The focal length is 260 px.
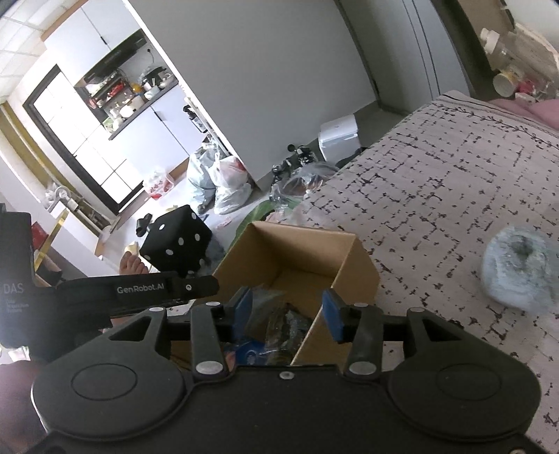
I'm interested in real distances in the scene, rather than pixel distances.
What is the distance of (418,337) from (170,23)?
1301 millimetres

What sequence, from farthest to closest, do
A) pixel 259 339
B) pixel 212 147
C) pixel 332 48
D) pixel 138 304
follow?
pixel 212 147 > pixel 332 48 > pixel 259 339 > pixel 138 304

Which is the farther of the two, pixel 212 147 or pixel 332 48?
pixel 212 147

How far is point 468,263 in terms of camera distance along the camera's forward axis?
0.24 m

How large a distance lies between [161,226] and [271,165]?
0.65 m

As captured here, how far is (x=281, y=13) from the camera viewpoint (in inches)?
36.87

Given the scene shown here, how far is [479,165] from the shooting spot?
30.1 centimetres

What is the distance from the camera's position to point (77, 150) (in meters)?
2.04

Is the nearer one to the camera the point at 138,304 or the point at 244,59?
the point at 138,304

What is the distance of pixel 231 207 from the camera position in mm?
1393

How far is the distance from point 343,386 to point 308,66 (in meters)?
1.41

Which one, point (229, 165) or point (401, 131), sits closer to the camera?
point (401, 131)

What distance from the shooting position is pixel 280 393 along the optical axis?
0.05m

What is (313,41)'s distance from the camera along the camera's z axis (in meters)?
1.08

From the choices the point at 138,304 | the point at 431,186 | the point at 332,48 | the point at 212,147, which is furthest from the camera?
the point at 212,147

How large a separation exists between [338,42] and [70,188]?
2.90m

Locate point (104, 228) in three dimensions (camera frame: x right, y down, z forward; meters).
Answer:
(-2.049, -0.018, 2.423)

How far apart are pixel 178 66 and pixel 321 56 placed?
0.72 m

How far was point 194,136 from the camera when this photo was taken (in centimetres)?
217.8

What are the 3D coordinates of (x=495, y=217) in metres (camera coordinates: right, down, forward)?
(0.260, -0.017, 0.249)

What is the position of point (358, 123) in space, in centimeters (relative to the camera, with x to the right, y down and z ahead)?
(42.5, -63.1, 141.4)

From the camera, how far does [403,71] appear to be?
3.400 ft

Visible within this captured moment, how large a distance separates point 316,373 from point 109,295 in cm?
13.3
